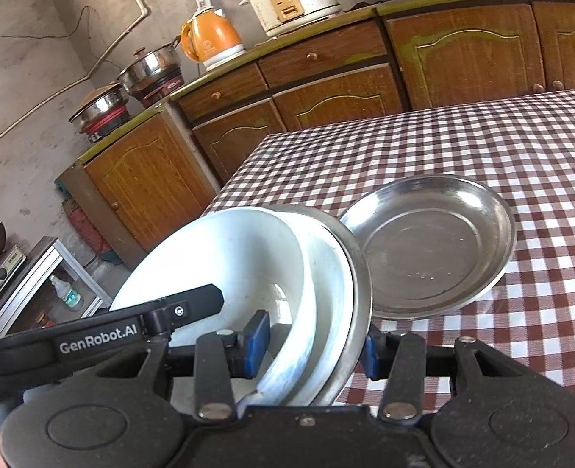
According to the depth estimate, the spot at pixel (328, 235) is 13 cm from the camera.
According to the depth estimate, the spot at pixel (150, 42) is 140 cm from the camera.
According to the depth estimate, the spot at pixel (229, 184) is 66 cm from the camera.
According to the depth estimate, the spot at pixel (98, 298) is 126 cm from the camera.
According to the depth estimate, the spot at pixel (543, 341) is 18 cm from the camera.
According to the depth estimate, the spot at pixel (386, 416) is 5 cm from the camera.
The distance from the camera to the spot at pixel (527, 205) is 29 cm.
